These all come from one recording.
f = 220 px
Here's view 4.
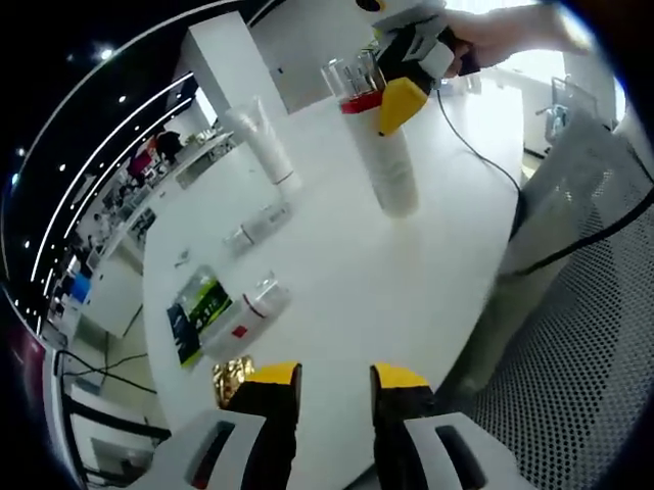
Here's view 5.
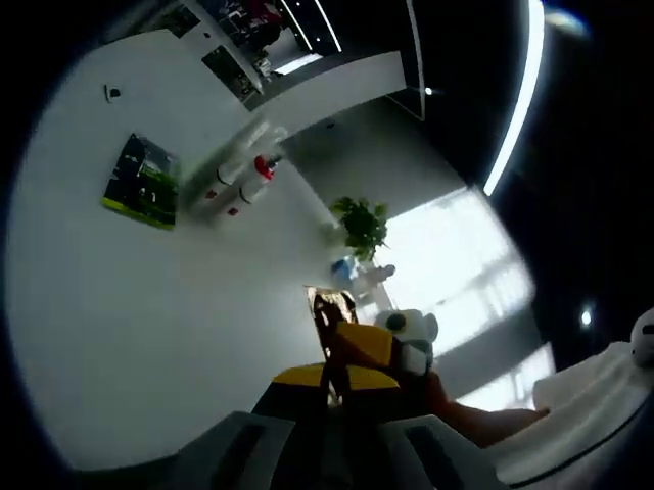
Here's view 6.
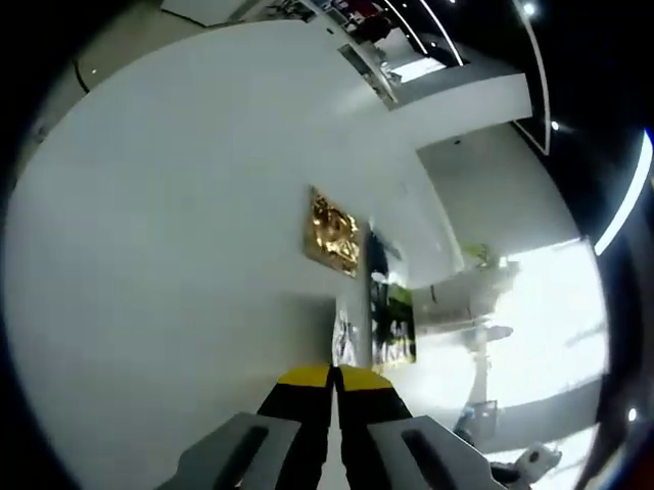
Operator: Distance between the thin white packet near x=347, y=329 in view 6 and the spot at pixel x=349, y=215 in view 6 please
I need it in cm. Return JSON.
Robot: {"answer_cm": 11.0}
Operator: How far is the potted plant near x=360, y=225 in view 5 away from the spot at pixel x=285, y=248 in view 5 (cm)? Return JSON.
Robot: {"answer_cm": 63.6}
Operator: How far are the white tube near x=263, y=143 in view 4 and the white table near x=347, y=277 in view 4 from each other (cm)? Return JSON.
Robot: {"answer_cm": 24.4}
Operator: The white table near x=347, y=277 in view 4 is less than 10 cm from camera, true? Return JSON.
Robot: {"answer": false}
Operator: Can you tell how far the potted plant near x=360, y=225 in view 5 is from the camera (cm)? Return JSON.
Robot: {"answer_cm": 113.5}
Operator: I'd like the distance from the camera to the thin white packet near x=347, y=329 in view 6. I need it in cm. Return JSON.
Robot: {"answer_cm": 16.3}
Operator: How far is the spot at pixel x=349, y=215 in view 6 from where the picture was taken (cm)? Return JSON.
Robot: {"answer_cm": 21.1}
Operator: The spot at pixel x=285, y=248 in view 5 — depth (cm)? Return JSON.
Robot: {"answer_cm": 58.3}
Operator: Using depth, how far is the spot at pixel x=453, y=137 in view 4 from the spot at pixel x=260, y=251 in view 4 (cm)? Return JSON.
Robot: {"answer_cm": 42.4}
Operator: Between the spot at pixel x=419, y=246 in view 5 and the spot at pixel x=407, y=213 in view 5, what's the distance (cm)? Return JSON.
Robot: {"answer_cm": 44.2}
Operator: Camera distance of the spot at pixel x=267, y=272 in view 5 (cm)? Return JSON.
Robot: {"answer_cm": 43.3}
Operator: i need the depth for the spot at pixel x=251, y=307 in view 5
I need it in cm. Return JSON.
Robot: {"answer_cm": 33.4}
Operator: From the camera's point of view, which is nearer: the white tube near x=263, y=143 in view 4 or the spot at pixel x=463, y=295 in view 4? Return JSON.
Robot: {"answer": "spot at pixel x=463, y=295 in view 4"}
